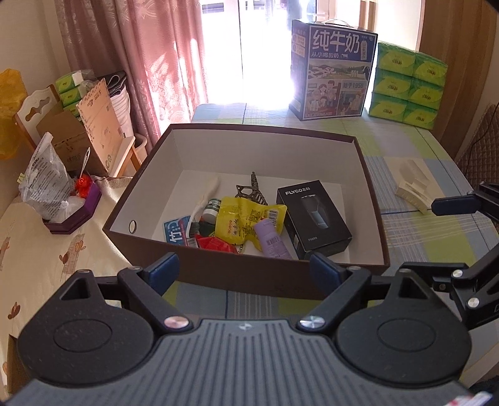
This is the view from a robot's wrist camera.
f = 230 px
How broad is the black carton, in millimetres? Just the number. -> 87
How far are the purple tube at [273, 245] and the black carton at [316, 227] from each other, in millimetres? Just the number. -> 69
Range to the black carton, in millimetres? Just the number. -> 329
What is the depth value of the yellow packet, in millimetres? Just the number. -> 370
